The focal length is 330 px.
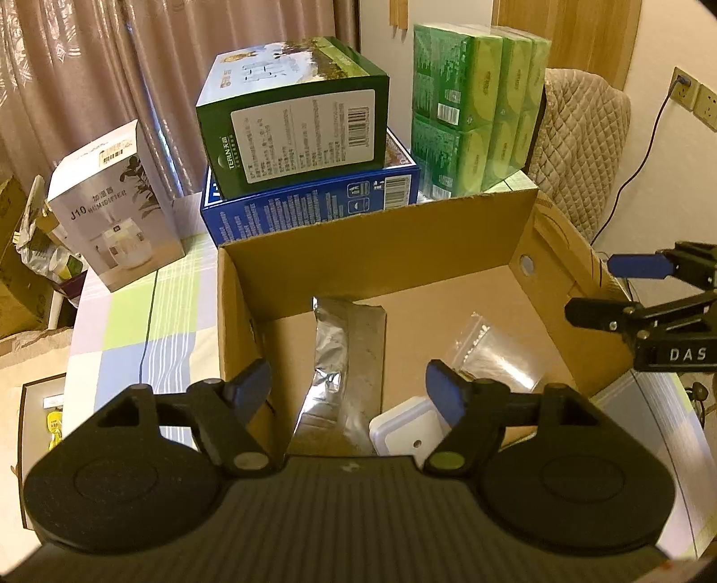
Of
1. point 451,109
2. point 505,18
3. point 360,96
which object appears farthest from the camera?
point 505,18

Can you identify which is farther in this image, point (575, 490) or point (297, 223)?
point (297, 223)

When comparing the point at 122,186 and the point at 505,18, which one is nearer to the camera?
the point at 122,186

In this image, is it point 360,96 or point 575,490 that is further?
point 360,96

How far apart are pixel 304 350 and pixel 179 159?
1272 millimetres

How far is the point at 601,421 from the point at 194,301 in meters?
0.420

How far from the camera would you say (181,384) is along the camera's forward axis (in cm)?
32.3

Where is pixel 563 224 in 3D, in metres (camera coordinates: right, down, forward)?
(0.216, -0.061, 0.285)

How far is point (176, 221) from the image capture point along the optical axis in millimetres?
483

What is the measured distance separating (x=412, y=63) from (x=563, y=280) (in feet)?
2.427

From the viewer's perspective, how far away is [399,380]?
0.324 m

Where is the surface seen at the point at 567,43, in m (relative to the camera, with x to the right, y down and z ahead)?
(0.453, -0.502, 0.447)

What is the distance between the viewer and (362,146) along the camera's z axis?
360 millimetres

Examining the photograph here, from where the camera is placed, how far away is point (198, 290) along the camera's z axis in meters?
0.401

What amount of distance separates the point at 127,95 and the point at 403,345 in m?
1.336

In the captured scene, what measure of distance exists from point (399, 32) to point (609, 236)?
0.869 metres

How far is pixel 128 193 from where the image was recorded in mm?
323

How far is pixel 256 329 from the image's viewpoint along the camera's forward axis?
1.154ft

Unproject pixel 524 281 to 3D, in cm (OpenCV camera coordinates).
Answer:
(21.8, -0.4, 38.0)

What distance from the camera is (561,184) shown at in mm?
668

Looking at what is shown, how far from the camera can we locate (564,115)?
20.95 inches

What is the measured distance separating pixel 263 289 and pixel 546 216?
30.4 cm

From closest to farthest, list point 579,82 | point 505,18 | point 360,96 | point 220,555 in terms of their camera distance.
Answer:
point 220,555
point 360,96
point 505,18
point 579,82
